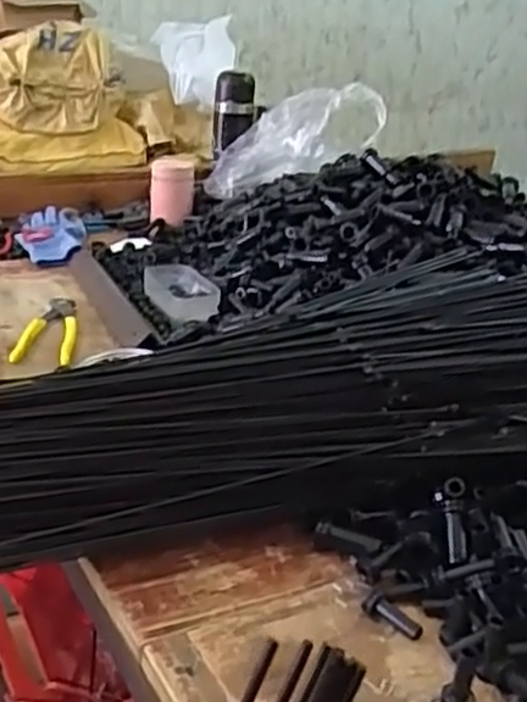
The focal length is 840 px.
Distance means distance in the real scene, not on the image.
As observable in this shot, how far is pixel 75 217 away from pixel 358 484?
72.5cm

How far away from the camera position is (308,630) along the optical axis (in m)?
0.519

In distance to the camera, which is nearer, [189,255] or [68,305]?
[68,305]

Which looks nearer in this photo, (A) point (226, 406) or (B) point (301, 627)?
(B) point (301, 627)

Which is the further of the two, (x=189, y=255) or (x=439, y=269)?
(x=189, y=255)

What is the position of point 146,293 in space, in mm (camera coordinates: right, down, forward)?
(-137, -68, 971)

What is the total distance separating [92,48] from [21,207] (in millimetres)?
1042

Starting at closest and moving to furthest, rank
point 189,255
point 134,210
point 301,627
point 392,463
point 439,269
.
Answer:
point 301,627, point 392,463, point 439,269, point 189,255, point 134,210

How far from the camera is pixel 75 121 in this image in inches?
83.41

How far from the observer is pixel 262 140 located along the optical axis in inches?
47.68

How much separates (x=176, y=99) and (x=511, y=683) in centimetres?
190.8

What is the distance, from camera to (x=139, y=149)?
219.2cm

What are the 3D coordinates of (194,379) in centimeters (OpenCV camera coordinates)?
(-5.0, 2.1, 60.3)

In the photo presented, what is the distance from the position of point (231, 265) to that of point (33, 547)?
54.7 cm

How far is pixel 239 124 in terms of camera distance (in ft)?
4.216

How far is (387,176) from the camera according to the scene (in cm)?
104.3

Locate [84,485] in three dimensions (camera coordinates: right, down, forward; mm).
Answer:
(-118, 89, 544)

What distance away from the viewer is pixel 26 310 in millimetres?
963

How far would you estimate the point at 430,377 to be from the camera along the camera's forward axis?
63.6 centimetres

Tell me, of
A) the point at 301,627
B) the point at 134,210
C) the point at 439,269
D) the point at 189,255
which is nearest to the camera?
the point at 301,627

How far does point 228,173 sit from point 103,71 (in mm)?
1029

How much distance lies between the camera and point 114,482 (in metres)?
0.548

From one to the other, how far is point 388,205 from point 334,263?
0.111 m
